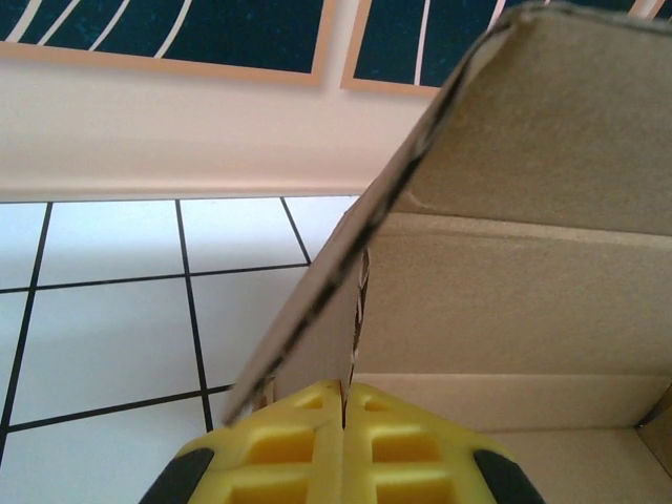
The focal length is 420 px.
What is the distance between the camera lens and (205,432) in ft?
0.77

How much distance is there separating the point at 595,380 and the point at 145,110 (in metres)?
0.39

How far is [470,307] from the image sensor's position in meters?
0.17

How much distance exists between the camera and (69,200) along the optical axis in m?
0.35

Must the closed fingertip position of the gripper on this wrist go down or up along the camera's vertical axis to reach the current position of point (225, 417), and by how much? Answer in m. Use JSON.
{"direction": "down", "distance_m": 0.056}

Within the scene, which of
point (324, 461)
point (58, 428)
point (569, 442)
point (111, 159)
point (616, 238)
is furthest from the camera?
point (111, 159)

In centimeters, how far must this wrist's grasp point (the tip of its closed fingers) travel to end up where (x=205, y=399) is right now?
18.1

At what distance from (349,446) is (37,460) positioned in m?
0.22

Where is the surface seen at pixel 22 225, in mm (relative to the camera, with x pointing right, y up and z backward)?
(-241, 23, -318)

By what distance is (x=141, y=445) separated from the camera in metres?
0.22

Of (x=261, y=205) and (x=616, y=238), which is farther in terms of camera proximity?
(x=261, y=205)

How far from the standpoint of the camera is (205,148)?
1.292 feet

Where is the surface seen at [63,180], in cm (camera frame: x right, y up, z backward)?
(-23.8, 6.6, -36.3)

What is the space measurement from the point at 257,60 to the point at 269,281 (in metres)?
0.19

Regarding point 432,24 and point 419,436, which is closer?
point 419,436

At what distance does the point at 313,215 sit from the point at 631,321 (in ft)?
0.91

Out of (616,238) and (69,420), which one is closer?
(616,238)

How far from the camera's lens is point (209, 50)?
0.34 m

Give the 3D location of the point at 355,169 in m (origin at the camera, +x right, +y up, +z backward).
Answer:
(0.024, 0.095, -0.467)

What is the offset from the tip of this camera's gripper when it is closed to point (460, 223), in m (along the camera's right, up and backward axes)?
(0.039, 0.044, -0.040)

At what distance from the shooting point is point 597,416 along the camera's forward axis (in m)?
0.26

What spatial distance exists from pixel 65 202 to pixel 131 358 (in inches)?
6.86

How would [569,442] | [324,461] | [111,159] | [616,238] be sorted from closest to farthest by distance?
[324,461] < [616,238] < [569,442] < [111,159]

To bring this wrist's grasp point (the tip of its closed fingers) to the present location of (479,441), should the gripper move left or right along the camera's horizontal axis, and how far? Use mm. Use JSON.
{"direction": "right", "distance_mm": 22}

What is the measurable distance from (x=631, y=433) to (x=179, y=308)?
0.32 m

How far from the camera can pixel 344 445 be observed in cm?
6.6

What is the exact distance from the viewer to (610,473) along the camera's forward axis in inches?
9.77
